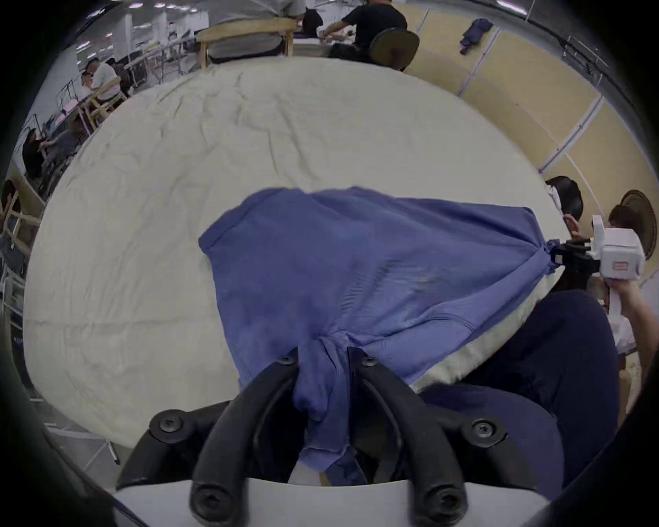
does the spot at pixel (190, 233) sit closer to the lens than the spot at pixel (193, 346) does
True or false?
False

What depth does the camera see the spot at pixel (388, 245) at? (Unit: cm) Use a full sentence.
The picture puts the spot at pixel (388, 245) at a depth of 14.3 centimeters.

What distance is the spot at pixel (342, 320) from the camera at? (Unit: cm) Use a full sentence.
The camera is separated from the spot at pixel (342, 320) by 11.9 centimeters.

